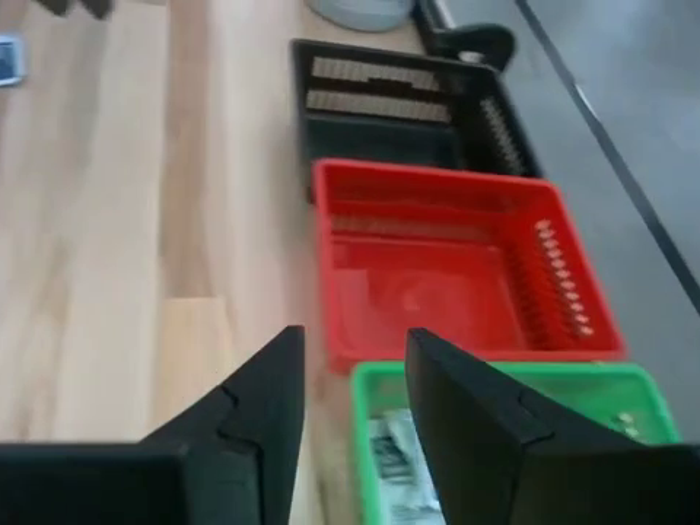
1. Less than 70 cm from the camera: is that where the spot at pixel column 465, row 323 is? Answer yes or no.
yes
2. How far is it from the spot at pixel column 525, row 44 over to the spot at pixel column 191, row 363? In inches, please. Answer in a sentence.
Measured in 3D, the distance from the spot at pixel column 525, row 44 to the spot at pixel column 191, row 363 is 95.8 in.
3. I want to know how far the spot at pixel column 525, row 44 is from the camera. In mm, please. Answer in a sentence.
The spot at pixel column 525, row 44 appears at a camera distance of 2241 mm.
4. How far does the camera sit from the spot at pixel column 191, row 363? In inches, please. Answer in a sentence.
The spot at pixel column 191, row 363 appears at a camera distance of 9.3 in.
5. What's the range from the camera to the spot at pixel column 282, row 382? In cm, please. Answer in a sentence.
The spot at pixel column 282, row 382 appears at a camera distance of 7.5 cm.
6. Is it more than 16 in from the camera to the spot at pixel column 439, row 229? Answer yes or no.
no
